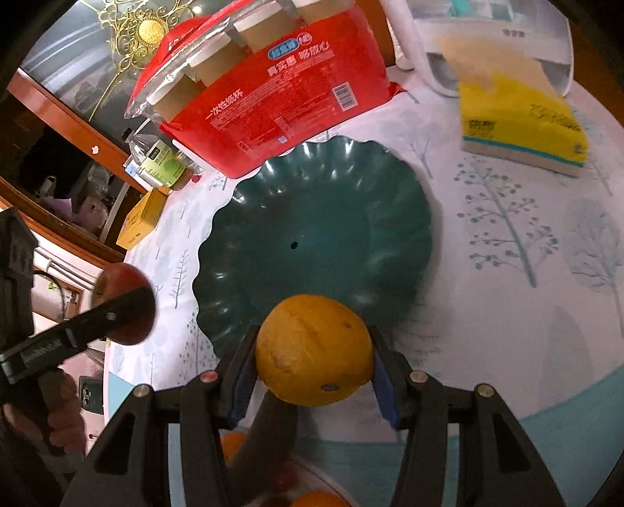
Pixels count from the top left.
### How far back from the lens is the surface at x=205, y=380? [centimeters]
7.1 centimetres

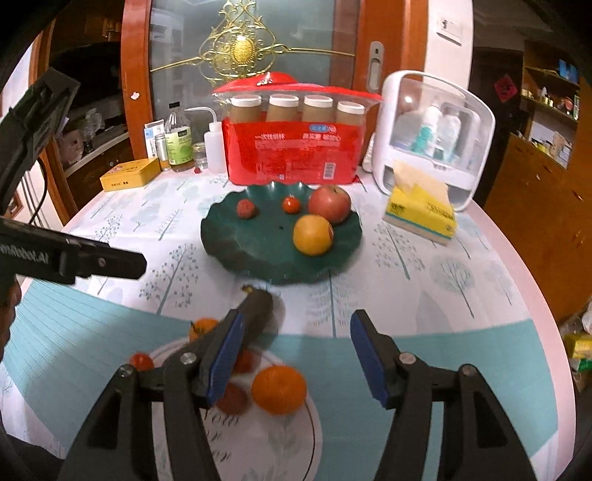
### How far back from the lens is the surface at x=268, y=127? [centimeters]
36.4 centimetres

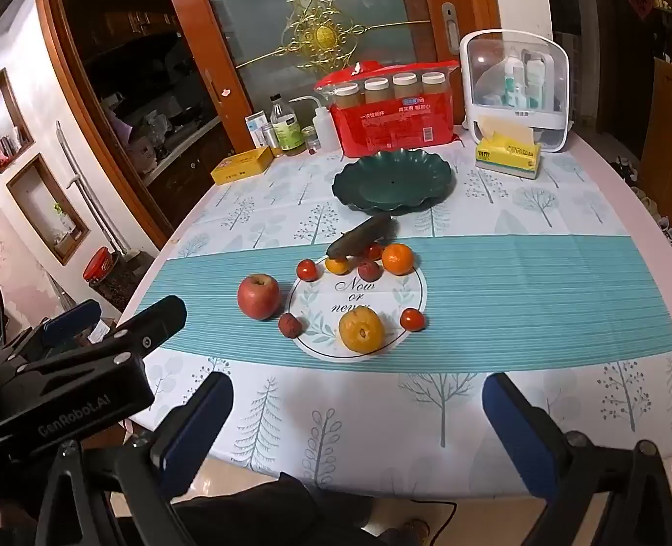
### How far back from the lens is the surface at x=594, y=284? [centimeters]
30.6 centimetres

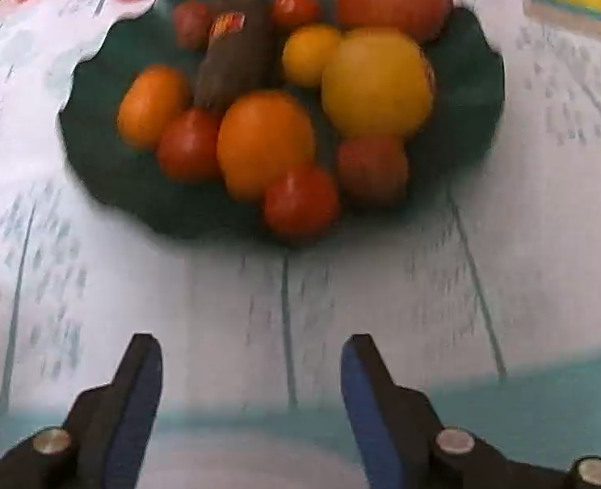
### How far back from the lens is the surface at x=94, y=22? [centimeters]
34.7 centimetres

